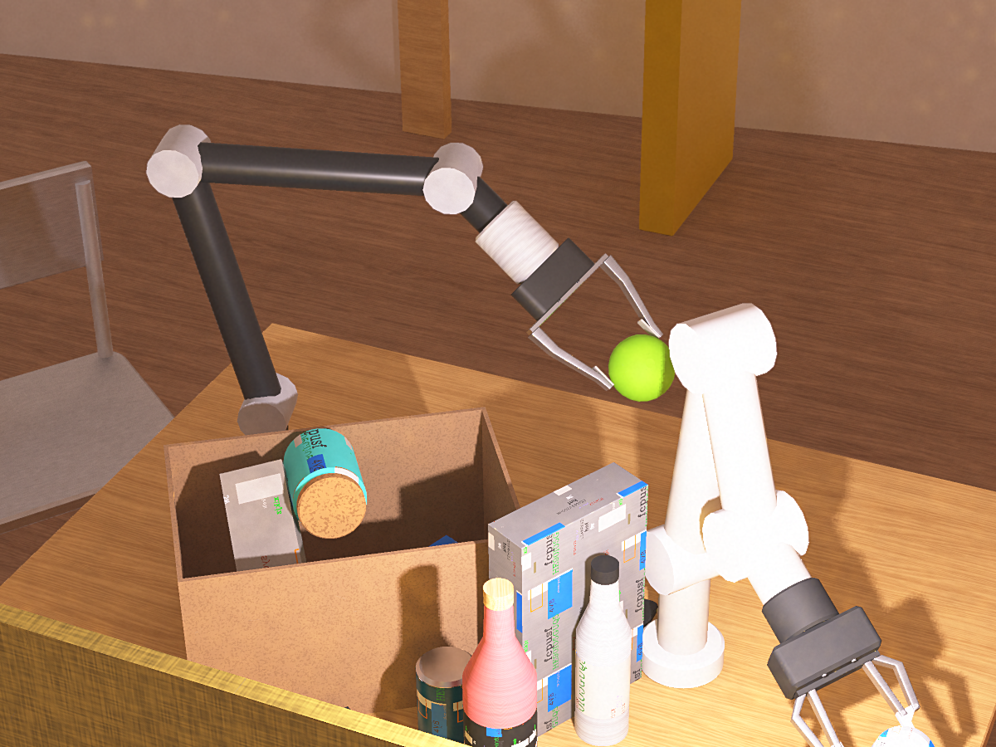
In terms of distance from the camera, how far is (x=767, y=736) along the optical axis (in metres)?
2.265

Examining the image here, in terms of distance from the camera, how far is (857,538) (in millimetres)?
2566

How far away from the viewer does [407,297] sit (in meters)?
4.873

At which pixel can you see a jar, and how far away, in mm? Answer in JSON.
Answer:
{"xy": [325, 483], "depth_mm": 2266}

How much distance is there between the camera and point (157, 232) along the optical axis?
515.8cm

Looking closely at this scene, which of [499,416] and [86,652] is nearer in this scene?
[86,652]

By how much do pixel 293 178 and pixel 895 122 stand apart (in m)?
3.390

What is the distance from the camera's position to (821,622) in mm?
2060

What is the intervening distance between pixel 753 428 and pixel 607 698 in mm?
355

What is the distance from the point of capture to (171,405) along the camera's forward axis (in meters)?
4.493

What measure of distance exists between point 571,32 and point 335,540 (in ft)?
10.975

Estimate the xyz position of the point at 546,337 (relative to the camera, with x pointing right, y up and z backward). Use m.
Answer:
(0.058, 0.043, -2.444)

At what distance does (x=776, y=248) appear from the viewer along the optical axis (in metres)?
5.053

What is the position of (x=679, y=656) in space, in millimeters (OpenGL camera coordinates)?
(206, -323, -2326)

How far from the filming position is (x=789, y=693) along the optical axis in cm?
206.0

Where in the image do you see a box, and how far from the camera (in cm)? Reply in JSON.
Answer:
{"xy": [561, 574], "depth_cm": 217.0}

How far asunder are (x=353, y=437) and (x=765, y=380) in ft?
7.458

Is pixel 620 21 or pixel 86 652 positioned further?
pixel 620 21
